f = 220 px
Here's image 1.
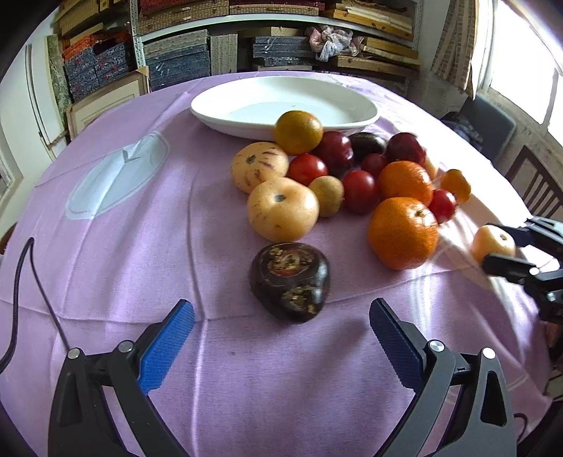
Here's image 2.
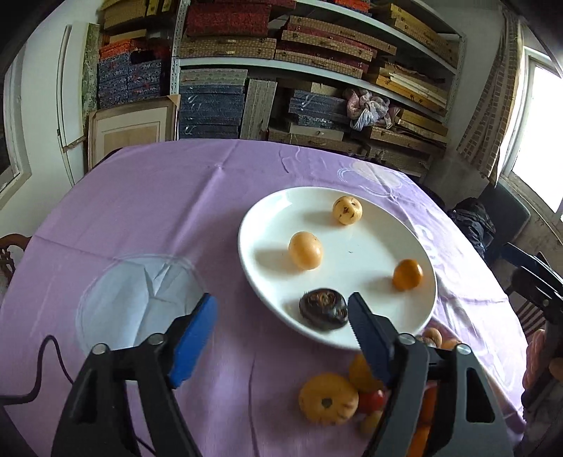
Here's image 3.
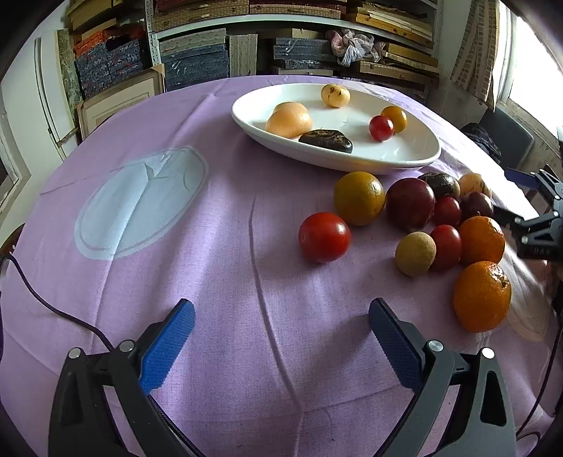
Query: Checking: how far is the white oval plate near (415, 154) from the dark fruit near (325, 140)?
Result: ~4.8 inches
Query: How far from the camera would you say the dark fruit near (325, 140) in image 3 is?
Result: ~6.7 inches
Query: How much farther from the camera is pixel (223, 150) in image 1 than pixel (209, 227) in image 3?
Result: 2.5 inches
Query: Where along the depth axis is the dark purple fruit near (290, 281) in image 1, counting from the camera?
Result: ~4.1 inches
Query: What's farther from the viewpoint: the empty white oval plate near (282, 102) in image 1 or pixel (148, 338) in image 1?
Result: The empty white oval plate near (282, 102) in image 1
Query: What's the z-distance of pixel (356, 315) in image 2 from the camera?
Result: ~3.8 inches
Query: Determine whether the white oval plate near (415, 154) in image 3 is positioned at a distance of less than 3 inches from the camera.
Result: No
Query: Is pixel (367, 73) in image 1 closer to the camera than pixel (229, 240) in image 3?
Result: No
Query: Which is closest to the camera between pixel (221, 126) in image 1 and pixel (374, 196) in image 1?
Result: Pixel (374, 196) in image 1
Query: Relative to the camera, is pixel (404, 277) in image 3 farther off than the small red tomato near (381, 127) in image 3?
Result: No
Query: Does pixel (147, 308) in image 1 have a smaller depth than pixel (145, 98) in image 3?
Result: Yes
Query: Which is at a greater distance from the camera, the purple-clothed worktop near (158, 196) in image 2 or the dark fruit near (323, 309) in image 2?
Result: The purple-clothed worktop
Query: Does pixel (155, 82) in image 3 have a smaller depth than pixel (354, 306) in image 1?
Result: No
